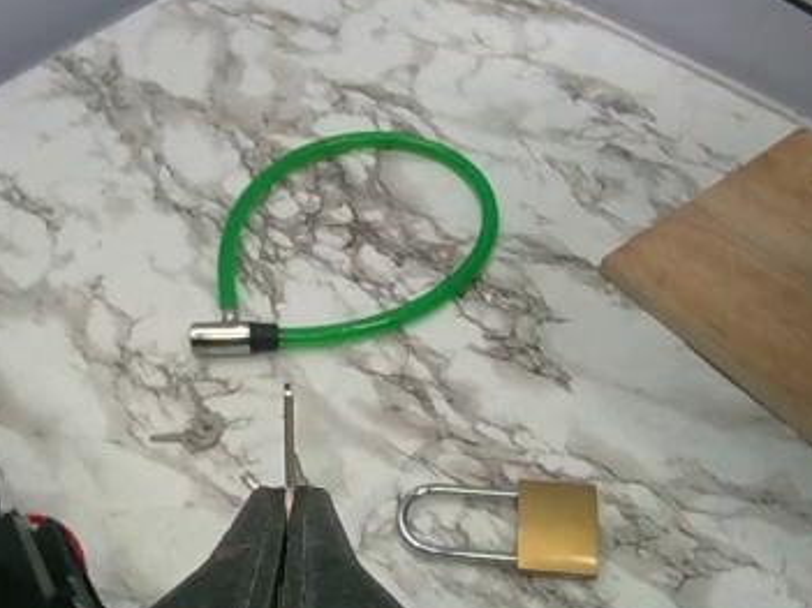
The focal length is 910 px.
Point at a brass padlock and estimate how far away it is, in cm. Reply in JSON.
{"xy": [558, 539], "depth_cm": 51.0}
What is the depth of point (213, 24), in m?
0.824
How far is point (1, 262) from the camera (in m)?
0.671
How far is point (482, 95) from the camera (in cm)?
75.0
